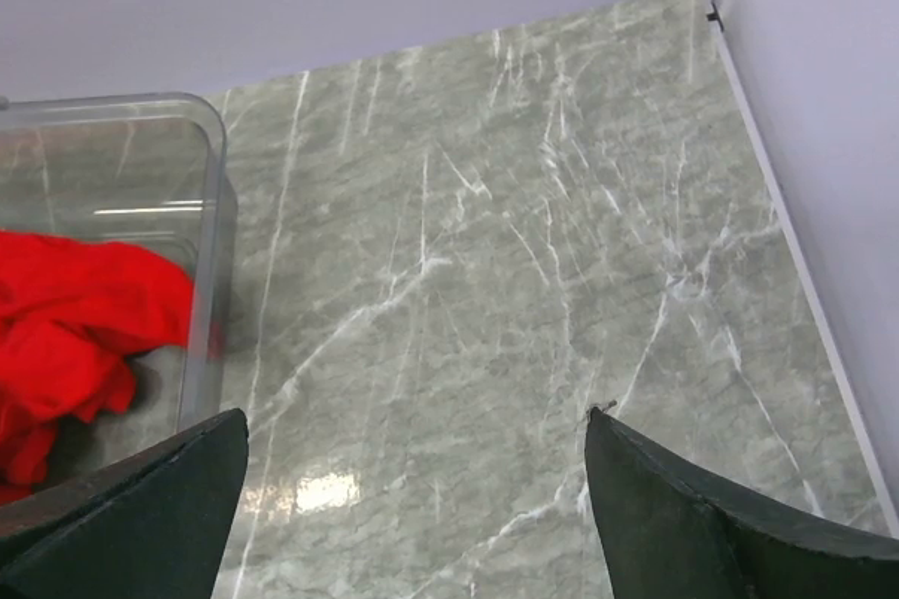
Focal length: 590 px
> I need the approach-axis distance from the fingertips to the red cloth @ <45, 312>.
Roughly 8.1in ahead of the tips.
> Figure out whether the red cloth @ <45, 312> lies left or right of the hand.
Left for the red cloth @ <45, 312>.
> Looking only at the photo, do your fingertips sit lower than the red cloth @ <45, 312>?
Yes.
